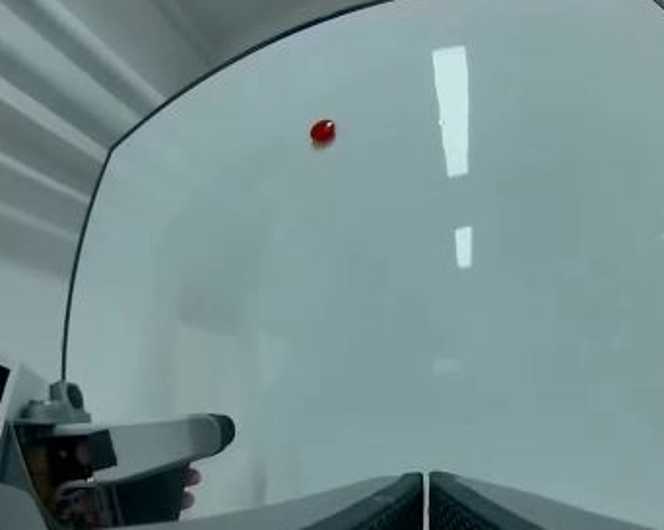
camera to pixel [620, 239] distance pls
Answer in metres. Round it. About 0.16 metres.
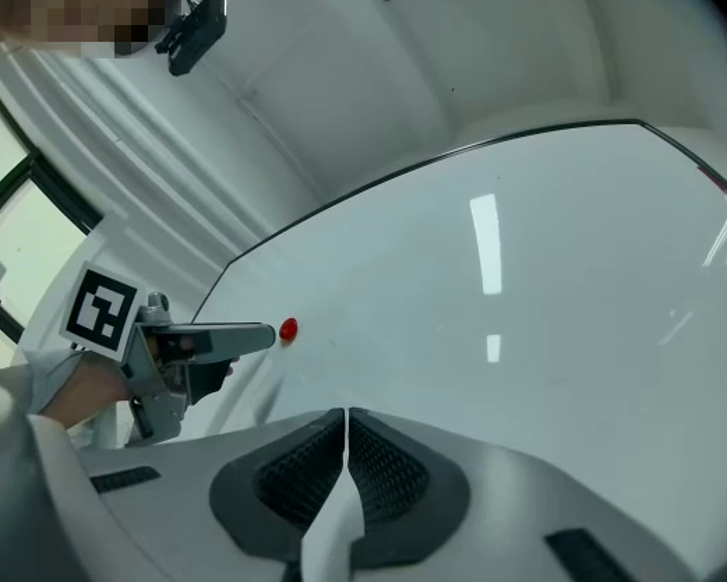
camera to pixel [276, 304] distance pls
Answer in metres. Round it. About 0.32 metres.
